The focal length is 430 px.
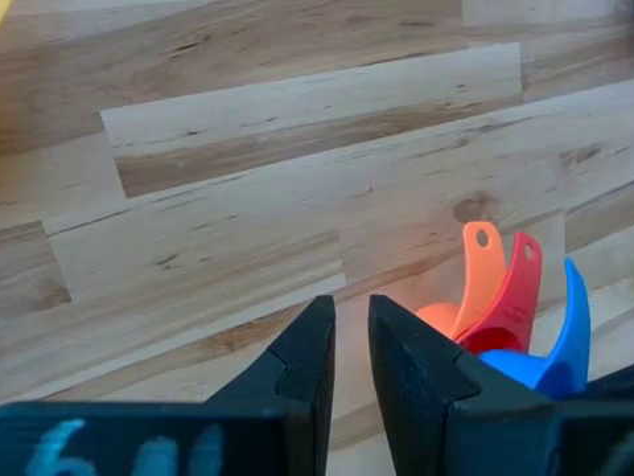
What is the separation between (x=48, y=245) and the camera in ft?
0.687

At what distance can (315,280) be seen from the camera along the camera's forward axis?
0.274 metres

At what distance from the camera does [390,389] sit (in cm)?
8.5

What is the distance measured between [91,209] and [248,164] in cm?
8.5

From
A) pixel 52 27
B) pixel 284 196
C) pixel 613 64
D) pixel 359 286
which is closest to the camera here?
pixel 52 27

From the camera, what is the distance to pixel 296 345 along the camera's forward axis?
0.249ft

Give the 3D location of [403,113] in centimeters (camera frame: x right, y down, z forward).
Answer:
(5.6, -8.0, 27.7)

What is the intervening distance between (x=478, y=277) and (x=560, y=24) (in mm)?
209

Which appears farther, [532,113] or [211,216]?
[532,113]

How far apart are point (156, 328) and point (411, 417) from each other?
0.198 meters

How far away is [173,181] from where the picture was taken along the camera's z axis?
0.747 feet

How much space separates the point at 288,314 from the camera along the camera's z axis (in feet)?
0.886

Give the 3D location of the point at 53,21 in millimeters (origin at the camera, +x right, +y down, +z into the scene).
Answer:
(-120, -98, 194)

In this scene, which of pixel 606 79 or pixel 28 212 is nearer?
pixel 28 212

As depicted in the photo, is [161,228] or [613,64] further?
[613,64]

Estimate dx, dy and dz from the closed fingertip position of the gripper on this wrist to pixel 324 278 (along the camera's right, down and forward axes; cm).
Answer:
(-0.5, 0.6, 16.7)

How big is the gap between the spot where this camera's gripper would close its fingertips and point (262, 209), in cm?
15.1

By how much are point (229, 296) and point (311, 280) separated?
0.053 m

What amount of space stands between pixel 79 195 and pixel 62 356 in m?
0.086

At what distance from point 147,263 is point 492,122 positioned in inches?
9.89

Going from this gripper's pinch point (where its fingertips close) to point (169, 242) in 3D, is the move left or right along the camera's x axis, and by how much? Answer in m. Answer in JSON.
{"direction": "left", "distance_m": 0.090}

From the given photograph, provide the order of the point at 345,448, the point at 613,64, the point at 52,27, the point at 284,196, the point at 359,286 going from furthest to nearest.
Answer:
1. the point at 613,64
2. the point at 345,448
3. the point at 359,286
4. the point at 284,196
5. the point at 52,27

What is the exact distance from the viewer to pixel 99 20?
0.201m

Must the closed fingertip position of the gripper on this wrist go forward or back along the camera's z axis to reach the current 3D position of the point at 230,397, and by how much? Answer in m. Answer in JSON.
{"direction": "back", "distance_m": 0.050}

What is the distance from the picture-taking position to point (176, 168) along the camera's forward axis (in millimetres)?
227

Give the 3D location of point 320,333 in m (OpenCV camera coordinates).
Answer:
(0.001, 0.018, 0.082)

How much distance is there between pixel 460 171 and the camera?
305mm
